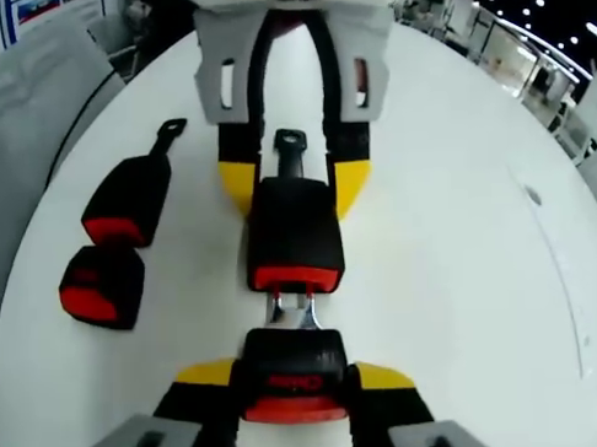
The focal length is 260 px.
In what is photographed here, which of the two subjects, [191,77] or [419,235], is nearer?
[419,235]

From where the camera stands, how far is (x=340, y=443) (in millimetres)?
97

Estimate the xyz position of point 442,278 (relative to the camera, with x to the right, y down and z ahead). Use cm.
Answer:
(10.3, 3.6, 16.2)

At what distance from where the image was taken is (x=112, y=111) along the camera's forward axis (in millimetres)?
264

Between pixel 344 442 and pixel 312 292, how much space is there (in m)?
0.09

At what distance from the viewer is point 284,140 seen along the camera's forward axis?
0.719ft

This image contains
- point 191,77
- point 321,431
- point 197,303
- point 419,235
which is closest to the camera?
point 321,431

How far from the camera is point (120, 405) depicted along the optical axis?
91mm

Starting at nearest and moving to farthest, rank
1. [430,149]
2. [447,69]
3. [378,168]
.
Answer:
[378,168] < [430,149] < [447,69]

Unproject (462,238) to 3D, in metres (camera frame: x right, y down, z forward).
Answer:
(0.137, 0.009, 0.186)

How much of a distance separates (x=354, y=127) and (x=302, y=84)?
23.3cm

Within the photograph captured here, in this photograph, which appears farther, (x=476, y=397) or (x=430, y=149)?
(x=430, y=149)

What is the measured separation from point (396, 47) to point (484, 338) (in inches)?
30.50

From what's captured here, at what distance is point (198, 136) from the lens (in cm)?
22.6

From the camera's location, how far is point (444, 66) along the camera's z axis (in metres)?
0.58

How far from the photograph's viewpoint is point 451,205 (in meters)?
0.21

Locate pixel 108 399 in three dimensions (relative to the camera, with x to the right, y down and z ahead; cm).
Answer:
(-10.7, 9.7, 9.1)

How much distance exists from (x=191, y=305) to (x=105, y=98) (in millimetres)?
381

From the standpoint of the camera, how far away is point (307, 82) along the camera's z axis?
319 millimetres

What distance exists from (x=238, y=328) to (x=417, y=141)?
259mm

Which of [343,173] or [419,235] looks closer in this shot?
[343,173]

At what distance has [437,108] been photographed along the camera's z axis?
340 mm
